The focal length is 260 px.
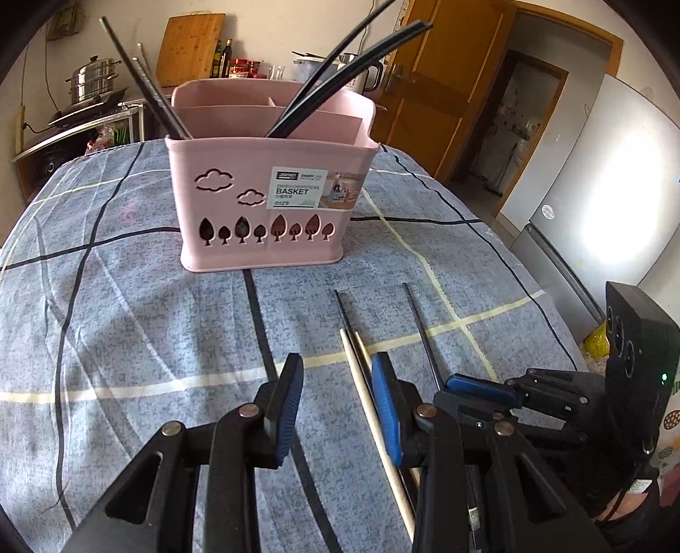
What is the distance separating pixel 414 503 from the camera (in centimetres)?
10.8

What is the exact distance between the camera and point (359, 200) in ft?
1.072

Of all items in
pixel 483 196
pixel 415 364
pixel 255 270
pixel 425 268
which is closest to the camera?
pixel 415 364

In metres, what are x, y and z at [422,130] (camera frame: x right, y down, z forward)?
(0.505, -0.899, 1.383)

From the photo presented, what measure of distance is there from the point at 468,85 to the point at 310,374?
1835 millimetres

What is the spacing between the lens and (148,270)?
175 millimetres

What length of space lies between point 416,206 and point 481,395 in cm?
27.8

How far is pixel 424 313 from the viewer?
21.8 centimetres

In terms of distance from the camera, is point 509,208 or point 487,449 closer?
point 487,449

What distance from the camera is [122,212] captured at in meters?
0.209

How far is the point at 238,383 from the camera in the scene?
5.53 inches

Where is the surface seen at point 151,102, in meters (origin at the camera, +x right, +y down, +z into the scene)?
(-0.106, -0.103, 0.097)

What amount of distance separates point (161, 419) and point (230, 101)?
0.789 feet

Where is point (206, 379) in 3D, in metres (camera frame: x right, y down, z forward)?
(-0.080, 0.060, 0.134)

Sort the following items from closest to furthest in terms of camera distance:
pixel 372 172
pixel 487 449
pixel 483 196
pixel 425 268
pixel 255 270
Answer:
pixel 487 449, pixel 255 270, pixel 425 268, pixel 372 172, pixel 483 196

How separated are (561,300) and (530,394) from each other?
85.3 cm

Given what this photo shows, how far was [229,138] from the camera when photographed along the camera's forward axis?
13.0 cm

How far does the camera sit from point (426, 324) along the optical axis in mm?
211

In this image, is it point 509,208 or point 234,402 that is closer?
point 234,402

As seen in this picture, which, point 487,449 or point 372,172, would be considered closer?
point 487,449

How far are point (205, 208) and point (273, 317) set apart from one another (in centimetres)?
9.1

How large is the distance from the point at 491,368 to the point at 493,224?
8.820 feet

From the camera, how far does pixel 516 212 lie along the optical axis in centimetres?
230.2
